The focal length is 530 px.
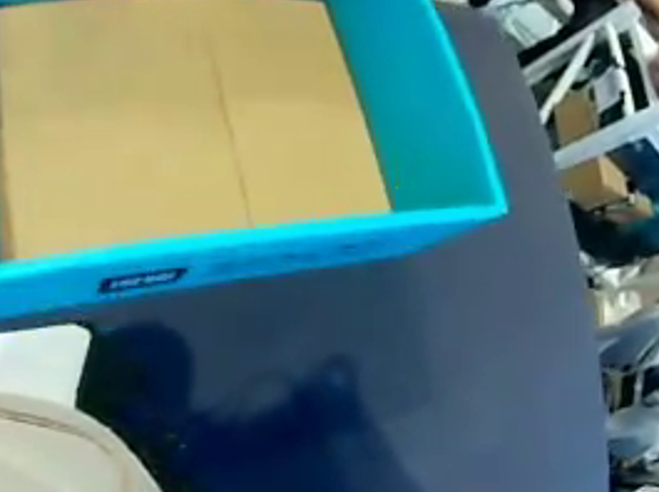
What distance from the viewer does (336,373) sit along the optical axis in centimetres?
44.5

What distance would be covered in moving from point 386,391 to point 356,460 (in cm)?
6.8

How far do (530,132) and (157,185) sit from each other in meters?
0.502

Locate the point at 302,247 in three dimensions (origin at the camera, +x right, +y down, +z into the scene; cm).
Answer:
(-1.8, 0.1, 34.0)

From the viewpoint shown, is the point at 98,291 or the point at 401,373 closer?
the point at 98,291

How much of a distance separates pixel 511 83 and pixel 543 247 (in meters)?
0.230

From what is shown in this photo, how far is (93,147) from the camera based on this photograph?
39.1cm

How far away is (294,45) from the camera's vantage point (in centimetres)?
51.1

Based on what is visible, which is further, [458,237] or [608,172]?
[608,172]

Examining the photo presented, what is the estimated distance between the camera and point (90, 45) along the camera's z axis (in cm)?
41.1

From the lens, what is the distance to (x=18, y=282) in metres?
0.232

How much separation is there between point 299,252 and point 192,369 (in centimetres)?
12.9

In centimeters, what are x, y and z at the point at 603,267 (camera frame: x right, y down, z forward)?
(106.1, 4.0, 182.1)

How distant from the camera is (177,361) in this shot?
15.13 inches

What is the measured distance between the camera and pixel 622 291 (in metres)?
1.855

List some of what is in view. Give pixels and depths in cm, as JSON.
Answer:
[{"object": "shoebox", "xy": [207, 244], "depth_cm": 27.3}]

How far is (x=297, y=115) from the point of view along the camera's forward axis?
48.9 centimetres

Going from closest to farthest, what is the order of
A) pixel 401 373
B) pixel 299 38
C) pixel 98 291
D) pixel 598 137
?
pixel 98 291 → pixel 401 373 → pixel 299 38 → pixel 598 137
